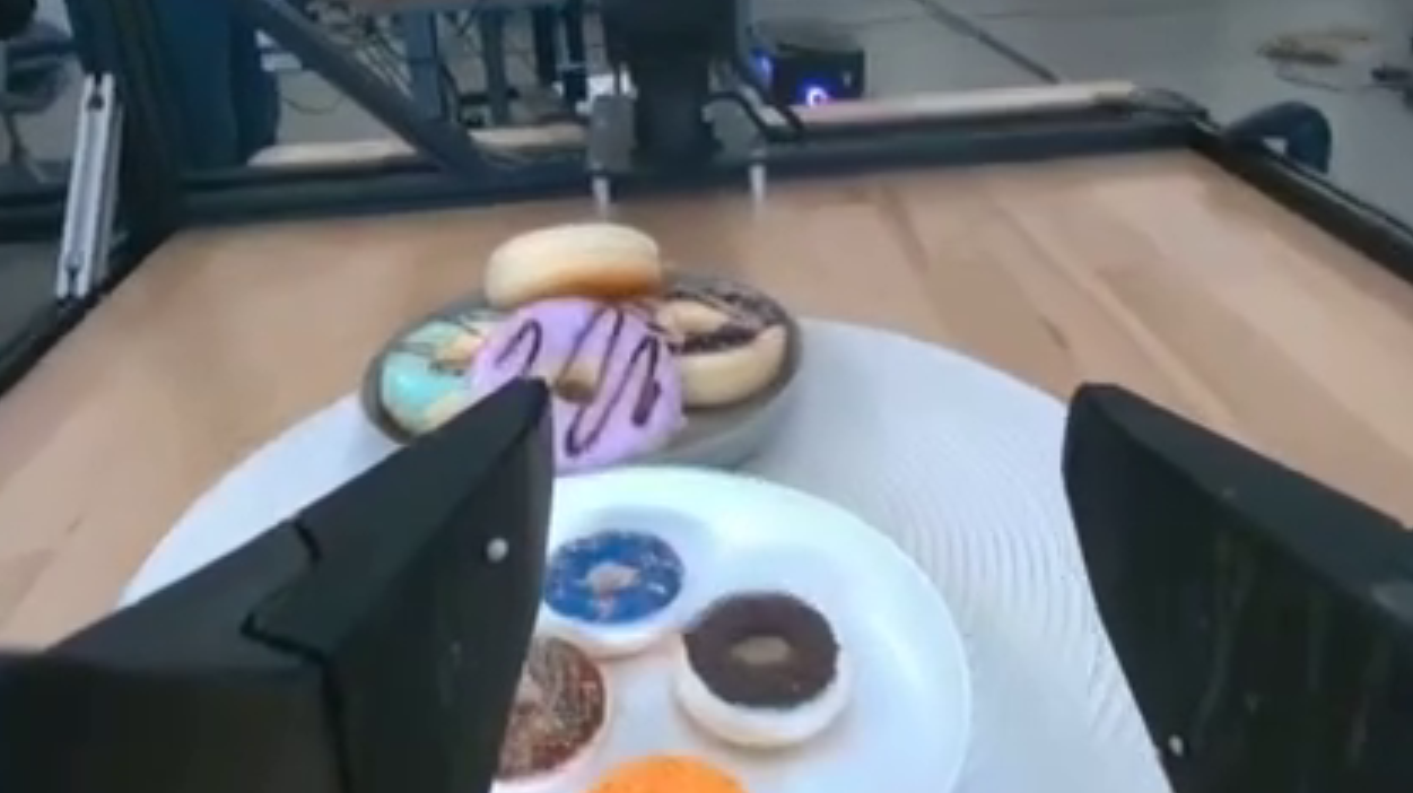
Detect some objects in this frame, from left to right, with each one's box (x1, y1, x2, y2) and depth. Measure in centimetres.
- gray bowl: [359, 274, 803, 471]; 41.9 cm
- teal frosted donut: [380, 308, 501, 434]; 45.8 cm
- purple frosted donut: [468, 298, 684, 471]; 43.1 cm
- plain bagel: [485, 224, 664, 308]; 49.4 cm
- chocolate sprinkle donut: [498, 637, 610, 779]; 29.9 cm
- blue sprinkle donut: [542, 529, 684, 657]; 34.5 cm
- chocolate sprinkle donut: [684, 593, 840, 708]; 31.5 cm

